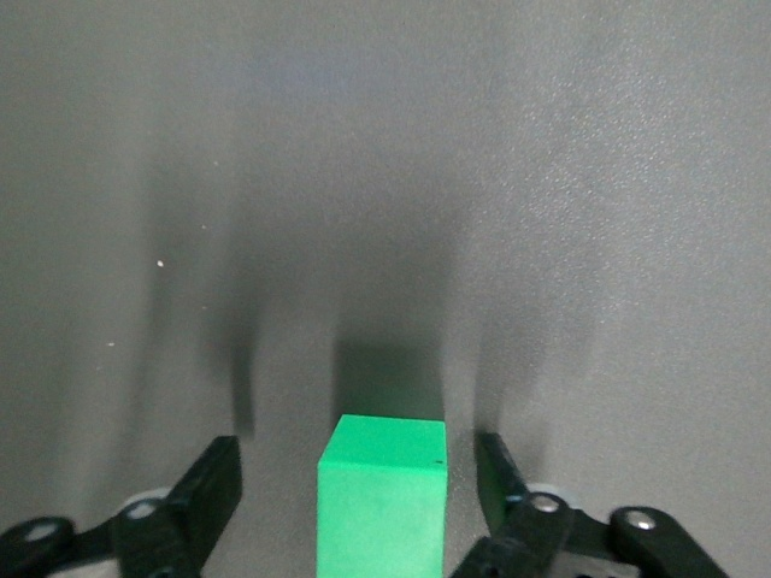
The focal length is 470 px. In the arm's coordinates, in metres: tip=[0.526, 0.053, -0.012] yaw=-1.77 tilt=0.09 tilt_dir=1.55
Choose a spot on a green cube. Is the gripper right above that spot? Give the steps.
Green cube: pixel (383, 500)
Spot straight below the gripper: (359, 470)
Error right in the picture ~ 0.013 m
Error up in the picture ~ 0.015 m (measured parallel to the ground, though from here the point appears below the landing spot)
Picture right, in the arm's axes = (cos(yaw), sin(yaw)) = (cos(-1.77), sin(-1.77)) = (-0.198, -0.980)
Picture up, in the arm's axes = (-sin(yaw), cos(yaw)) = (0.980, -0.198)
Move = error right * picture right + error up * picture up = 0.013 * (-0.198, -0.980) + 0.015 * (0.980, -0.198) = (0.012, -0.016) m
Target = tip + move = (0.526, 0.053) + (0.012, -0.016) = (0.538, 0.037) m
Length of the move = sqrt(0.012**2 + (-0.016)**2) = 0.02000 m
Lined up (within 0.02 m)? 0.02000 >= 0.02, so no
